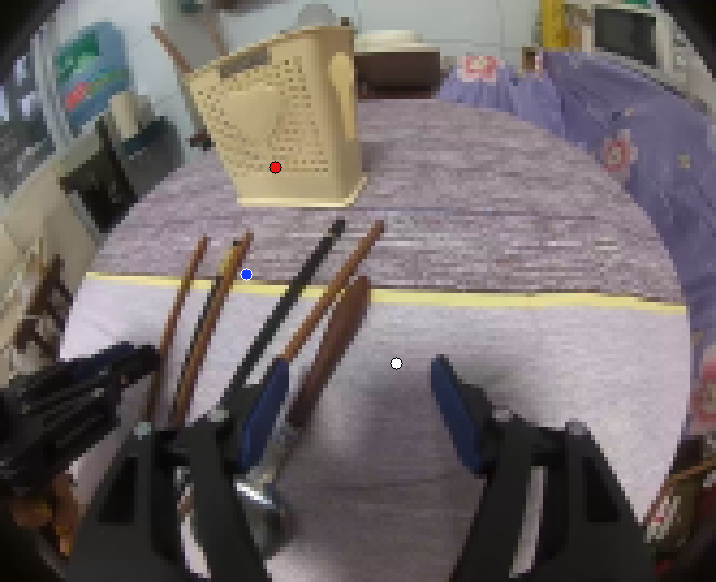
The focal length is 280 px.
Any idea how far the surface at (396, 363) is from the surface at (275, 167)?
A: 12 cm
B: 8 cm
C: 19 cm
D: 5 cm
C
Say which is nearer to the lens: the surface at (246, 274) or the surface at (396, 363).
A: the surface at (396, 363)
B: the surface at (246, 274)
A
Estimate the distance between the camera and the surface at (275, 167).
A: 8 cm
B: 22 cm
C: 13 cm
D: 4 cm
B
